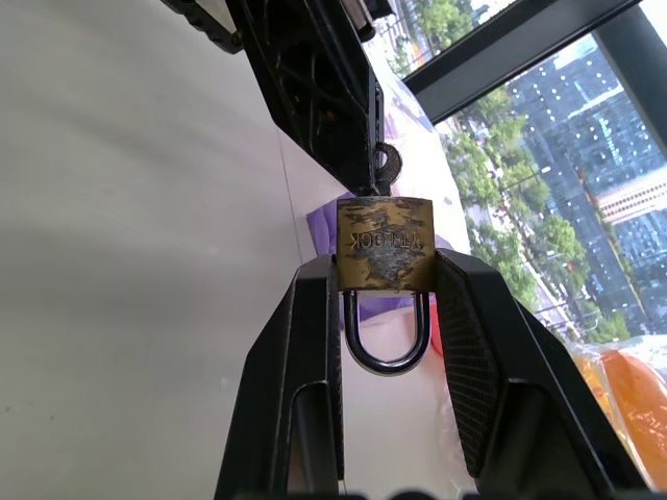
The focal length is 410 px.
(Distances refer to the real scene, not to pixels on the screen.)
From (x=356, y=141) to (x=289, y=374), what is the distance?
0.071 m

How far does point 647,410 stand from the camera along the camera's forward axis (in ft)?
1.020

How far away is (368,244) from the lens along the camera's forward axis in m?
0.101

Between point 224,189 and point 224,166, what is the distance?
21 mm

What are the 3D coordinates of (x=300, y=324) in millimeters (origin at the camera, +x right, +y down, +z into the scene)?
(-5, 13, 69)

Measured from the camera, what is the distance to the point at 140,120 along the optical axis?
24.5cm

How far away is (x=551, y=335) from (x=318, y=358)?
0.125 ft

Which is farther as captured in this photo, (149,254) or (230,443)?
(149,254)

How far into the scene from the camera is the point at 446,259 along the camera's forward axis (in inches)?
3.62

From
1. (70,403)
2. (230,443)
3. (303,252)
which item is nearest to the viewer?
(230,443)

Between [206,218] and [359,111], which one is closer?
[359,111]

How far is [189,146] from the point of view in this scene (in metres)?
0.266

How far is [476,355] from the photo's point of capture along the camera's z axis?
67mm

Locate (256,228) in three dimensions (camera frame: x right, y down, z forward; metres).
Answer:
(-0.049, -0.015, 0.283)

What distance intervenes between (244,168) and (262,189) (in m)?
0.020

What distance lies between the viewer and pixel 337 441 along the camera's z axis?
0.067 meters

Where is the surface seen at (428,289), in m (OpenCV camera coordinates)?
(0.024, 0.009, 0.098)

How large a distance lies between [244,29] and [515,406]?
0.105m

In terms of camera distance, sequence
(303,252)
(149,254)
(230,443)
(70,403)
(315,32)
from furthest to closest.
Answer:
(303,252) → (149,254) → (70,403) → (315,32) → (230,443)

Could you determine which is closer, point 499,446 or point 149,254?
point 499,446

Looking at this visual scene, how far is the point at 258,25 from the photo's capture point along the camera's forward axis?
10.1 centimetres

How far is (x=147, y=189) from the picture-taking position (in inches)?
8.88

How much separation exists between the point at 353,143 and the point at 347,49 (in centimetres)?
2.3
